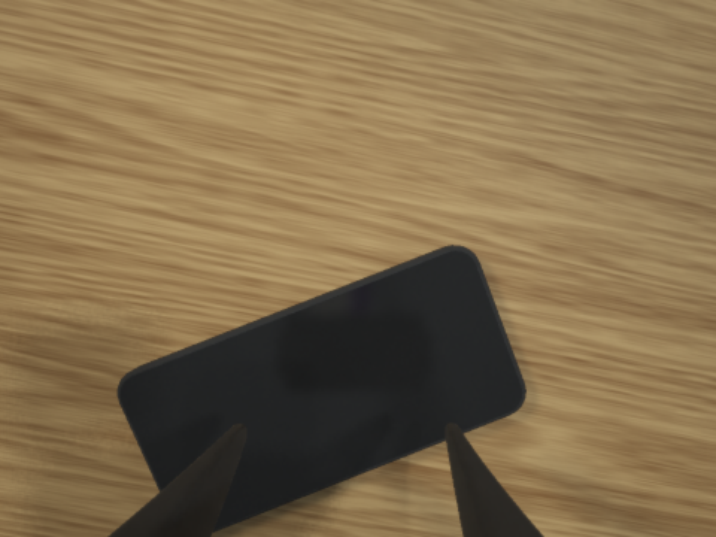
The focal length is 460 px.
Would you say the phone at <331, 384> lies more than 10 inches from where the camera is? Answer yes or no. no
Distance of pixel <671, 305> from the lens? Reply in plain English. Pixel <671, 305> appears at a camera distance of 6.8 inches.
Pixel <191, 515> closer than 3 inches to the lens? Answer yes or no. no
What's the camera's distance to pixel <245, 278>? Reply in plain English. Pixel <245, 278> lies at roughly 7.0 inches from the camera.
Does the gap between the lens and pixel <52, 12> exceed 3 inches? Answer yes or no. yes
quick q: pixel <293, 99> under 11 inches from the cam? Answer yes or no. yes
